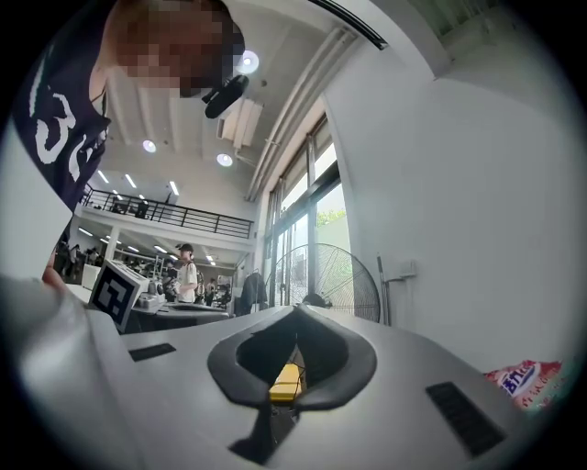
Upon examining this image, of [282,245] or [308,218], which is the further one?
[282,245]

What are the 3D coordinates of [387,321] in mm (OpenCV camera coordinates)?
(495, 464, 606)

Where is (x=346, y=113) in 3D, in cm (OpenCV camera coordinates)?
(63.9, -158.9, 138.0)

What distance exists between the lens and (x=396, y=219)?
741 mm

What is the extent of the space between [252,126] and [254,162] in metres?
1.39

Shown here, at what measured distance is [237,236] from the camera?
4930 millimetres

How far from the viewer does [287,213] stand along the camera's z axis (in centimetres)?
298.8

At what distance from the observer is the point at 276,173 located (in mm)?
4264

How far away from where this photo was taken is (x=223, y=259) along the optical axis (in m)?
5.08

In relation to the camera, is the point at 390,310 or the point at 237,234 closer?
the point at 390,310

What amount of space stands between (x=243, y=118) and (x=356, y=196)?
4.12 m

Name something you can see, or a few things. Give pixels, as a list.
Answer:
- small yellow block (286, 381)

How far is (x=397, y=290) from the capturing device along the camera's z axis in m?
0.65

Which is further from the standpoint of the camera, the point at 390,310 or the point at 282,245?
the point at 282,245

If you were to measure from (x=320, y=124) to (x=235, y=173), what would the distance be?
4026 mm

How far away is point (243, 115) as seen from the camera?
2974 mm

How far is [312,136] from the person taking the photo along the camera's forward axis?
118.60 inches

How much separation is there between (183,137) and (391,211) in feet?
22.69
